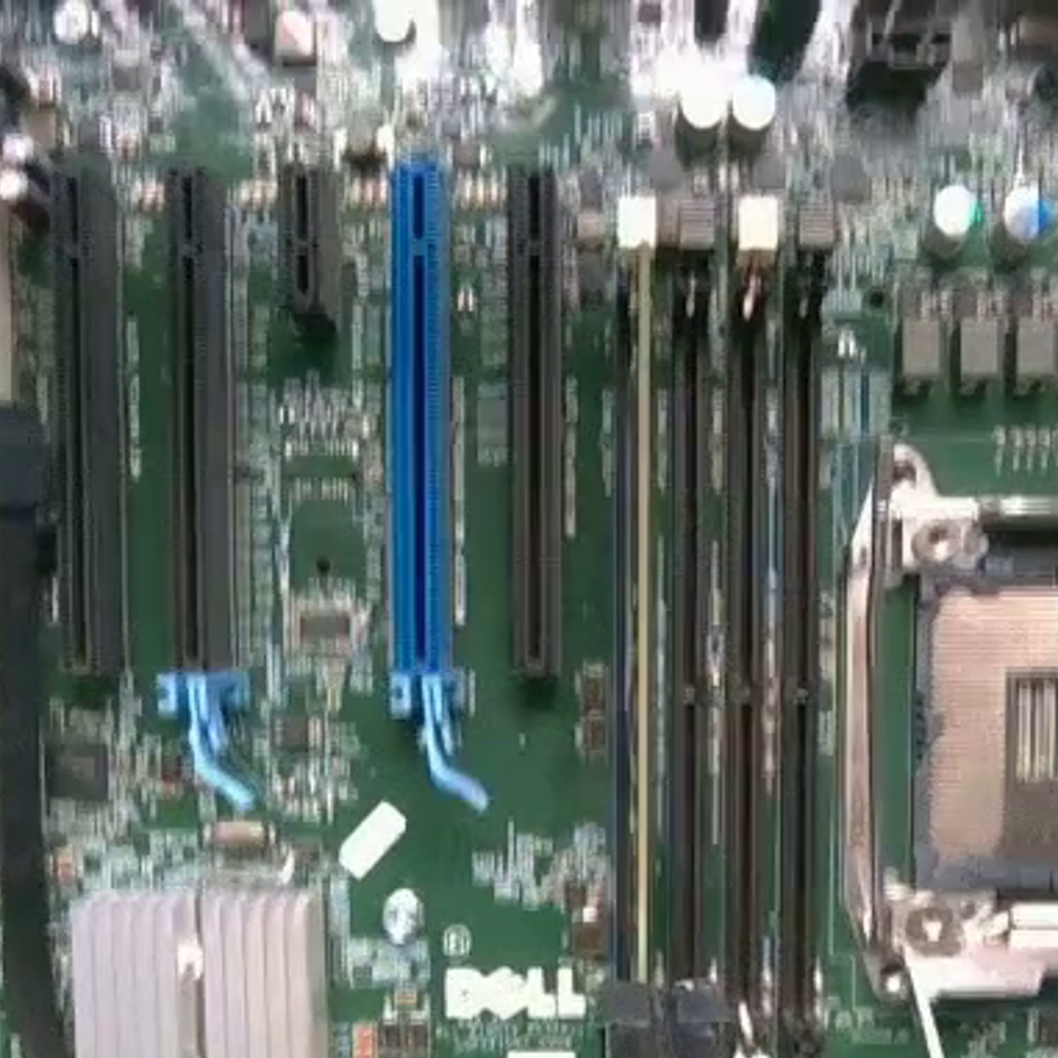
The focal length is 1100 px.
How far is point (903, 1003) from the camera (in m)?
0.21
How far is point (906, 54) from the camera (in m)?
0.19
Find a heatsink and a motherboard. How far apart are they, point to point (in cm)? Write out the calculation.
Heatsink: pixel (201, 984), depth ~ 20.0 cm
Motherboard: pixel (645, 501), depth ~ 20.1 cm
Offset in the image plane ~ 12.1 cm
Depth offset = 20.1 - 20.0 = 0.1 cm
Straight-line distance = sqrt(offset in the image plane**2 + depth offset**2) = sqrt(12.1**2 + 0.1**2) = 12.1 cm
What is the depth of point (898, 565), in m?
0.20
